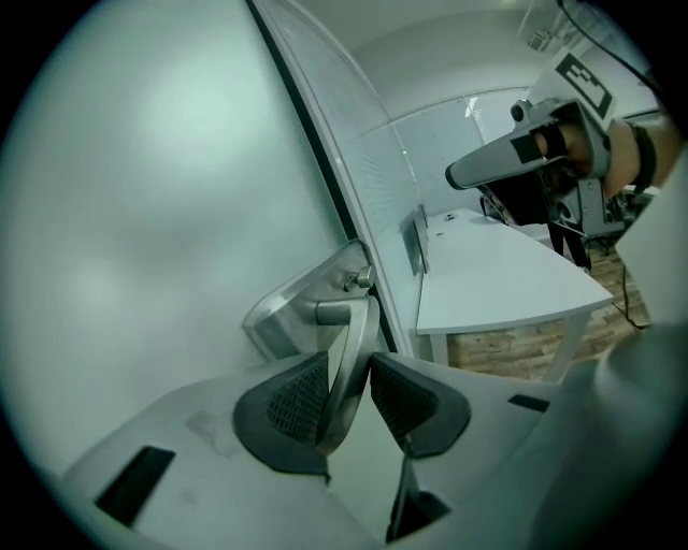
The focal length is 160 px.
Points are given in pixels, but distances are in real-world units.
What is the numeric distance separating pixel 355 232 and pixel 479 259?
693 mm

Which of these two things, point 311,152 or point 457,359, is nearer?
point 311,152

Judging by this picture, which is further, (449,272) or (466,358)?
(466,358)

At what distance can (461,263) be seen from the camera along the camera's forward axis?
640 mm

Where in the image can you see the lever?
(352, 349)

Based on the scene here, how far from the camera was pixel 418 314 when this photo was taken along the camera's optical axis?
0.485 m

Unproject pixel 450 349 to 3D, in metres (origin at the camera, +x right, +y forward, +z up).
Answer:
(0.762, 0.997, -0.546)

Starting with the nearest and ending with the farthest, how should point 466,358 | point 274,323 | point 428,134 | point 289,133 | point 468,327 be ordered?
point 274,323, point 289,133, point 468,327, point 466,358, point 428,134

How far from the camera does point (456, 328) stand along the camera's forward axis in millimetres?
368

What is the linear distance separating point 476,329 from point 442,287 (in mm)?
236

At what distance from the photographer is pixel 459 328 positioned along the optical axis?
364 mm

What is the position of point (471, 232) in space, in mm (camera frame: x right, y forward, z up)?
(866, 941, 290)

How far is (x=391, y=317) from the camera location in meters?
0.271

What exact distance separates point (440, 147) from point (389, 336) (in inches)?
106.72

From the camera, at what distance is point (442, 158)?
1813mm

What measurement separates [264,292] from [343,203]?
0.538ft

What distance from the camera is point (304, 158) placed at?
0.584 ft

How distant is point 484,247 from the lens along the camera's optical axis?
0.677m
